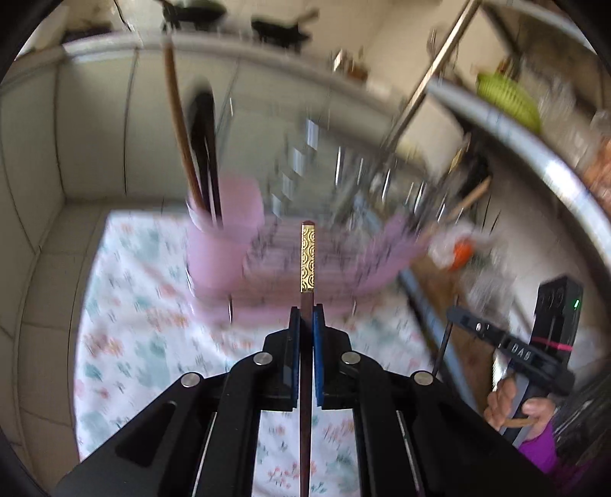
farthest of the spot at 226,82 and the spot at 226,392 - The spot at 226,82.
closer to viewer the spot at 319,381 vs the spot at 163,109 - The spot at 319,381.
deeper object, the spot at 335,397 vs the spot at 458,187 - The spot at 458,187.
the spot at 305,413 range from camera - 103 millimeters.
